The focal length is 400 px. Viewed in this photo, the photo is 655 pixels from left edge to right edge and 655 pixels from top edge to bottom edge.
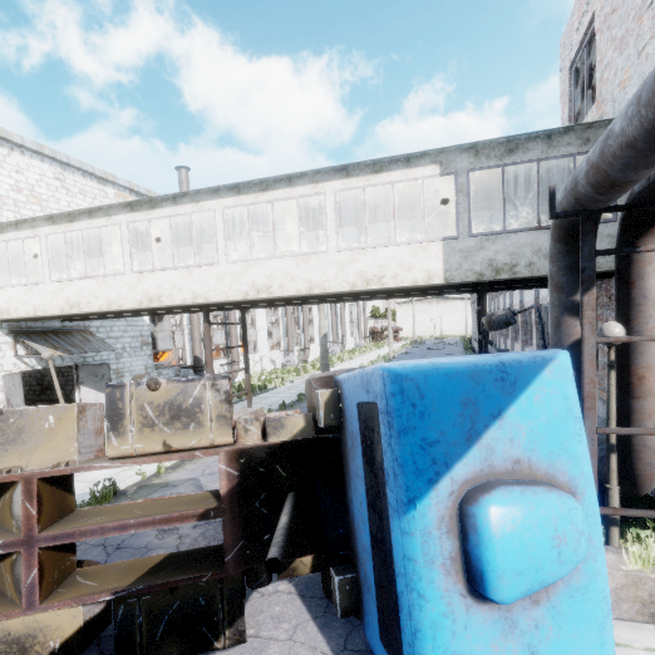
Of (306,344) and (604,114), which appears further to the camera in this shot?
(306,344)

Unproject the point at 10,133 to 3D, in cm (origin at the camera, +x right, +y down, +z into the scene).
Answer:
(-1153, -701, 1572)

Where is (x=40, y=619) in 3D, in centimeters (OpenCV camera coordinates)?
(-306, 313, 422)

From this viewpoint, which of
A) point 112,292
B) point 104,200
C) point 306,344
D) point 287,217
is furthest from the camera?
point 306,344

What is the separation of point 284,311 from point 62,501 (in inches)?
1323

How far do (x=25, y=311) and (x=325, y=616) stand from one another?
1397cm

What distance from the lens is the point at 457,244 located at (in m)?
9.43

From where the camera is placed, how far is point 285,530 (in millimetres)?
3425

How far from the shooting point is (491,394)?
3120 millimetres

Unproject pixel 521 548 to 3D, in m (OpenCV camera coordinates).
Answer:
(1.36, 1.55, 2.65)

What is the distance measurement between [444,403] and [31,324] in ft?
58.4

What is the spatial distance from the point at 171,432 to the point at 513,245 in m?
8.04

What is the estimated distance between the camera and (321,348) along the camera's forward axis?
2188 centimetres

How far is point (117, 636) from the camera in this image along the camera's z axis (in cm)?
423

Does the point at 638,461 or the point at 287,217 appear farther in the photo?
the point at 287,217

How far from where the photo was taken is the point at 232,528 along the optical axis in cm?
449

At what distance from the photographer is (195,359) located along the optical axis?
23548 mm

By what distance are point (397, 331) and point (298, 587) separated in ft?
248

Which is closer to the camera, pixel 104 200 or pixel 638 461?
pixel 638 461

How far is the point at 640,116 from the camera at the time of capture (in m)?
2.92

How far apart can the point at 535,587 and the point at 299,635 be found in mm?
3154

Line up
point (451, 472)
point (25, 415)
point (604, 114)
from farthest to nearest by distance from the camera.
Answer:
point (604, 114)
point (25, 415)
point (451, 472)

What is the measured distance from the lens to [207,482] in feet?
31.7
